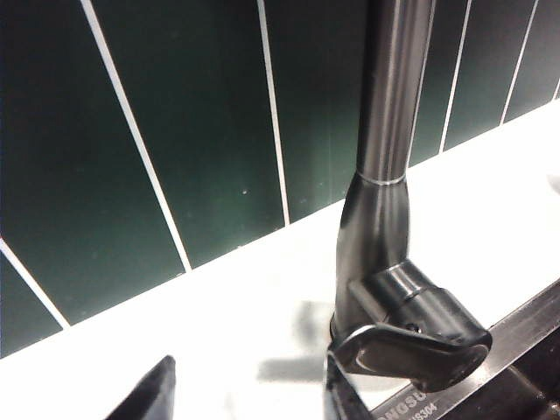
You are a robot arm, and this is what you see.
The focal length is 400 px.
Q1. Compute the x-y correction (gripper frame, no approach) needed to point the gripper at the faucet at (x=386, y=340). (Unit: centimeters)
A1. right: 4.3 and down: 2.7

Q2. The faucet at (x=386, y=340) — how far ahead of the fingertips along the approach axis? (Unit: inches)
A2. 1.4

